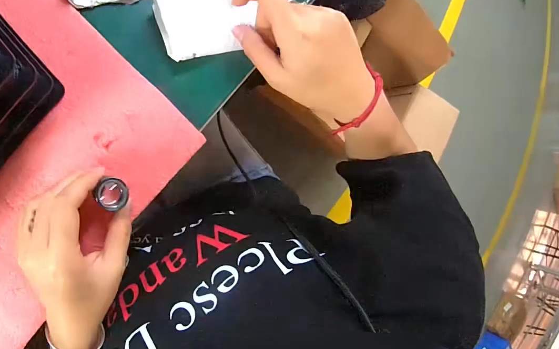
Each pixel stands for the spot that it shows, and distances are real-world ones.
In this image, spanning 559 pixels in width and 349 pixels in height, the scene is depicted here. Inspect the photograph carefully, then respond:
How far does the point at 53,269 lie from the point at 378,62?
0.935m

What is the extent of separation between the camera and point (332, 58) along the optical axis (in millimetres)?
224

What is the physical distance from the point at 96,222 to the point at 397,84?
3.056 ft

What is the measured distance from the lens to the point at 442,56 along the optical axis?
33.84 inches

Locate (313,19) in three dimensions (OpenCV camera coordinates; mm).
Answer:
(29, -109, 213)

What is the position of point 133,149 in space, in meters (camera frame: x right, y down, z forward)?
(-0.111, -0.018, 0.230)

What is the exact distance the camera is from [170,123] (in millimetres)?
238

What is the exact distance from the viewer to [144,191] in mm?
238

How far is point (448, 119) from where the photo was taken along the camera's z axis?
90.0 centimetres

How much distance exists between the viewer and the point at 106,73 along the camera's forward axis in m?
0.213

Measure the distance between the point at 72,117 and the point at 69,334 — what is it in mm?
179

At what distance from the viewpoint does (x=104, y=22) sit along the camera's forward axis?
0.215m

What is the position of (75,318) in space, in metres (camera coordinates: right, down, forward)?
(-0.143, 0.112, 0.188)

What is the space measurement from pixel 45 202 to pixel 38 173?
5.2 cm

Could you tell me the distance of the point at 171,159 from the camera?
242 mm

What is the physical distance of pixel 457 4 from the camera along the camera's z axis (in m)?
1.457
